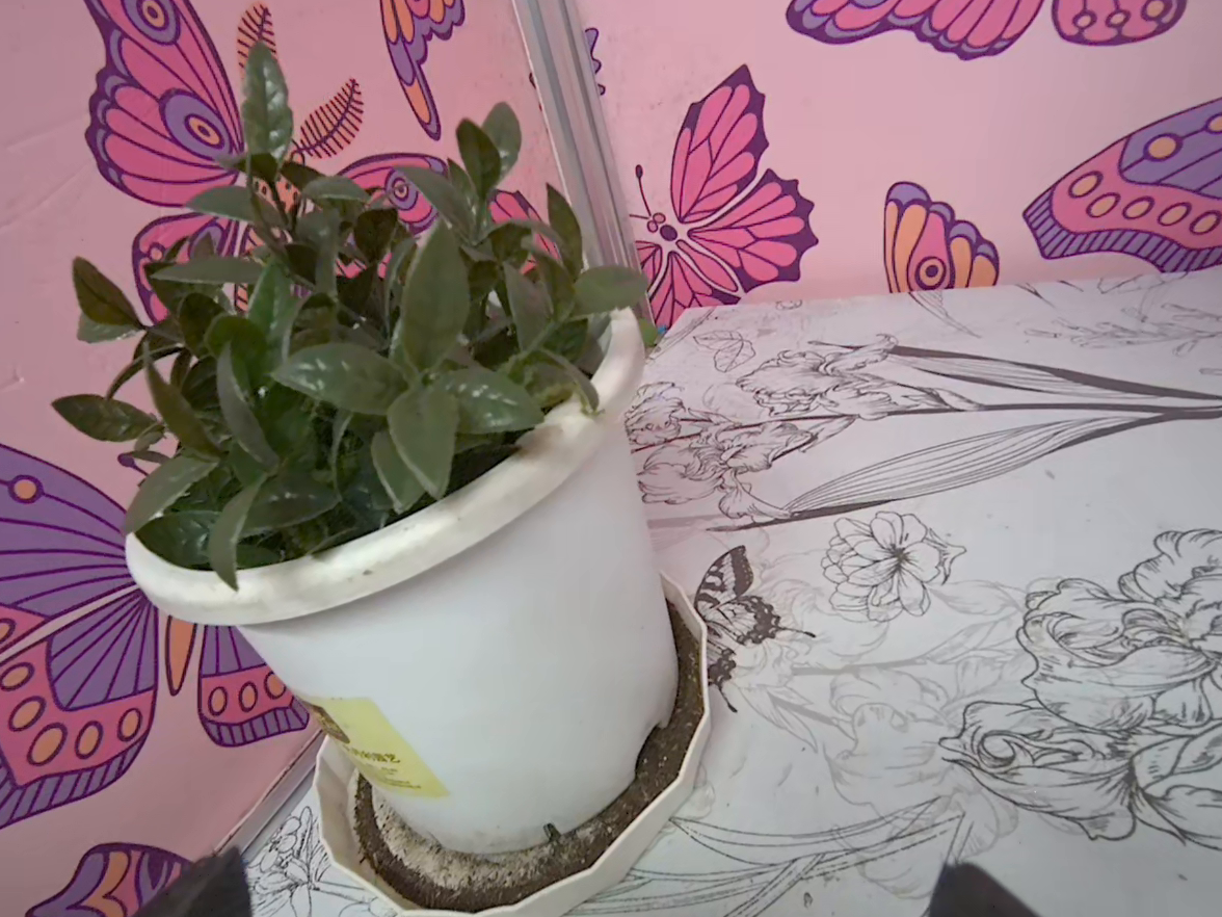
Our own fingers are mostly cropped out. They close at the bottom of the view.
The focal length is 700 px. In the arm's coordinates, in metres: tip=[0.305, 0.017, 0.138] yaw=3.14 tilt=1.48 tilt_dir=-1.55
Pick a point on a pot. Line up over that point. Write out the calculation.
Pot: at (486, 650)
Spot straight below the gripper: below the image
Gap right in the image ≈ -0.037 m
Gap up in the image ≈ 0.087 m
Image right, in the arm's axes = (cos(yaw), sin(yaw)) = (cos(3.14), sin(3.14)) = (-1.000, 0.002)
Image up, in the arm's axes = (-sin(yaw), cos(yaw)) = (-0.002, -1.000)
Move = gap right × image right + gap up × image up = -0.037 × (-1.000, 0.002) + 0.087 × (-0.002, -1.000) = (0.037, -0.087) m
Goal = tip + move = (0.305, 0.017) + (0.037, -0.087) = (0.342, -0.070) m
Length of the move = √(0.037² + (-0.087)²) = 0.095 m
Already lined up (within 0.02 m)? 0.095 ≥ 0.02, so no
